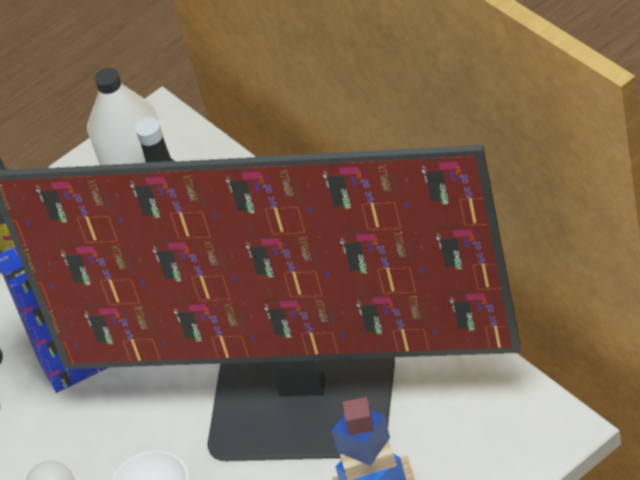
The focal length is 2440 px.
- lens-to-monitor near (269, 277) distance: 278cm.
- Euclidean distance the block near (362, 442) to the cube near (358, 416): 3cm.
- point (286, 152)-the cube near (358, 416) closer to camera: The cube near (358, 416).
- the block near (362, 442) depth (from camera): 271cm.
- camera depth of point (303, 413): 294cm.
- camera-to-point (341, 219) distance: 270cm.
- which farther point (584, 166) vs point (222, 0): Point (222, 0).
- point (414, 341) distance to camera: 284cm.
